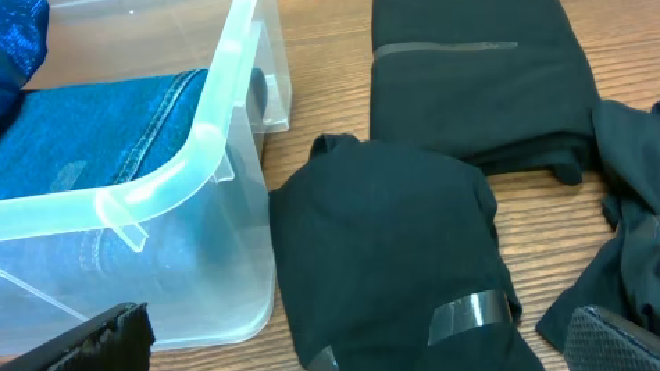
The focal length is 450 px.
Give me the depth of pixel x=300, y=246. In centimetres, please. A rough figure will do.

approximately 24 centimetres

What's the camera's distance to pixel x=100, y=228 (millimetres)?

approximately 144 millimetres

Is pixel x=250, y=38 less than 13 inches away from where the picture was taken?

yes

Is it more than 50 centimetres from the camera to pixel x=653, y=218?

no

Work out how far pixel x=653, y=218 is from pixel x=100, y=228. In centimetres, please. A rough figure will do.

approximately 25 centimetres

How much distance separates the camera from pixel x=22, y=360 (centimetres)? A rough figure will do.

approximately 7 centimetres

